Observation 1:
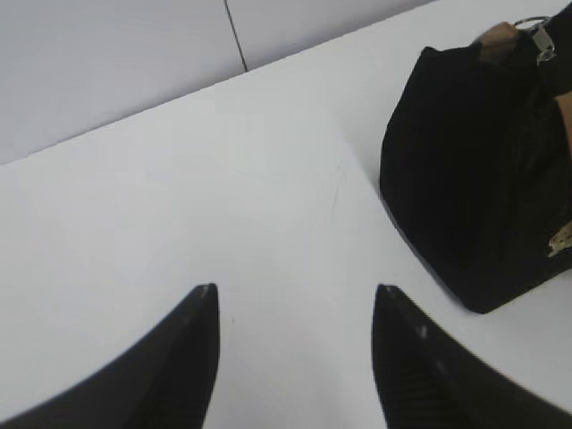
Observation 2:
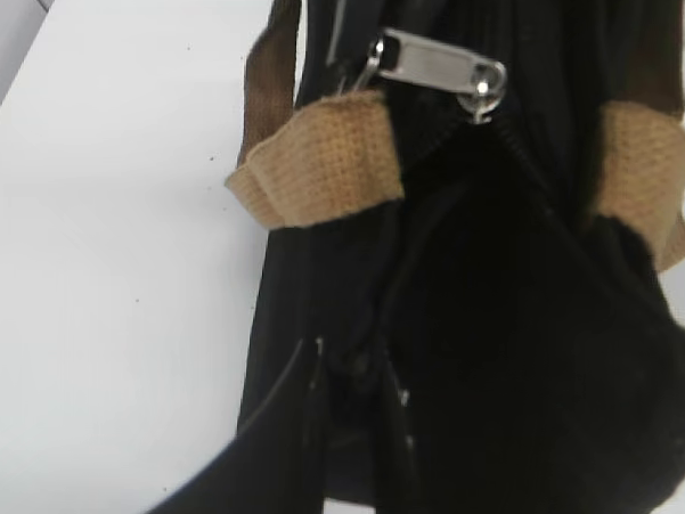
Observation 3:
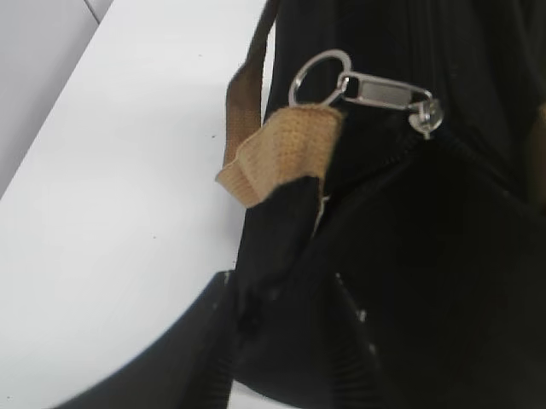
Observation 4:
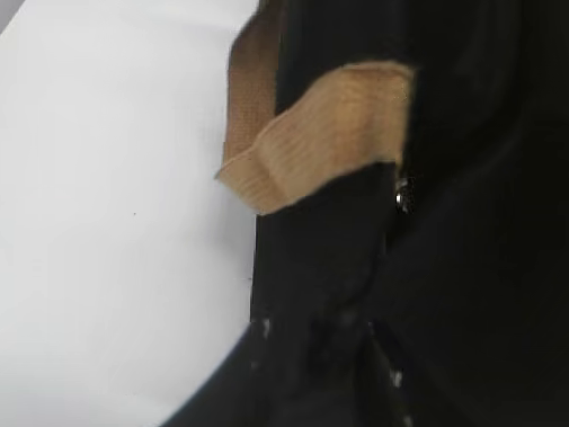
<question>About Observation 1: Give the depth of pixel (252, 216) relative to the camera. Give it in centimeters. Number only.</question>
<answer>44.1</answer>
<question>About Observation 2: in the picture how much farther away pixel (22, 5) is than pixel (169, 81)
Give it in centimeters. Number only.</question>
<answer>5.9</answer>
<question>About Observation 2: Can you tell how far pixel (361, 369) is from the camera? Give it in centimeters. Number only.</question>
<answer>10.4</answer>
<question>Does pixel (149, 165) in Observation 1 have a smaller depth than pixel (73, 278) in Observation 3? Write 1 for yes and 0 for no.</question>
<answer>0</answer>
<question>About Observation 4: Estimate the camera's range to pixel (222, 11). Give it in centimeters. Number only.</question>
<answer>34.6</answer>
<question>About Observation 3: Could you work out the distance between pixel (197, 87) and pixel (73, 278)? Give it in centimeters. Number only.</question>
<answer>17.8</answer>
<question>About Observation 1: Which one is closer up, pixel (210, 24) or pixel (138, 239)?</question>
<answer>pixel (138, 239)</answer>
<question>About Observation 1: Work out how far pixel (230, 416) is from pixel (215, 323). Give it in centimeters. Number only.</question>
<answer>26.2</answer>
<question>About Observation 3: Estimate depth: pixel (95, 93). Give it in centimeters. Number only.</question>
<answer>37.7</answer>
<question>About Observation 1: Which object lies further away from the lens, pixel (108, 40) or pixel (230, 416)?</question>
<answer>pixel (108, 40)</answer>
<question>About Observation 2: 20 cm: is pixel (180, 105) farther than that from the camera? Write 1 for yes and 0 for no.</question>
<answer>1</answer>
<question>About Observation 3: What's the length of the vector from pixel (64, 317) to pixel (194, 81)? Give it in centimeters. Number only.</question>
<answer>20.7</answer>
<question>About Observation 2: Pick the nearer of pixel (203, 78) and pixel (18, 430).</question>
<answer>pixel (18, 430)</answer>
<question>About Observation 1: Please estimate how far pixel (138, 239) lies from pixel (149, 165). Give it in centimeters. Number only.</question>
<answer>9.9</answer>
